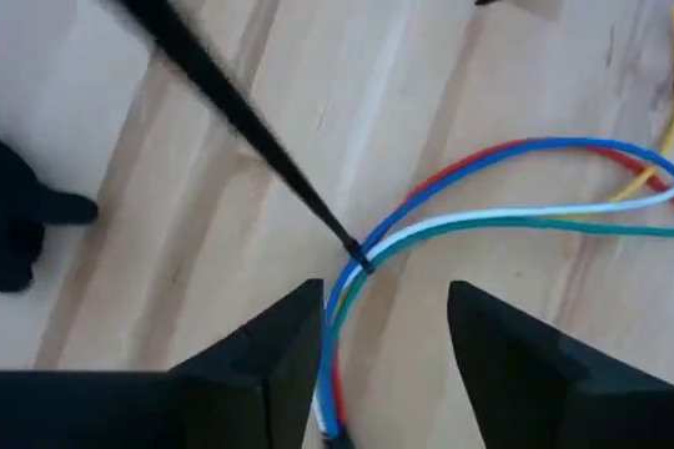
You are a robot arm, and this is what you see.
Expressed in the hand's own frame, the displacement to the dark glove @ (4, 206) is 16.6 centimeters left, 0.3 centimeters up and 7.5 centimeters forward.
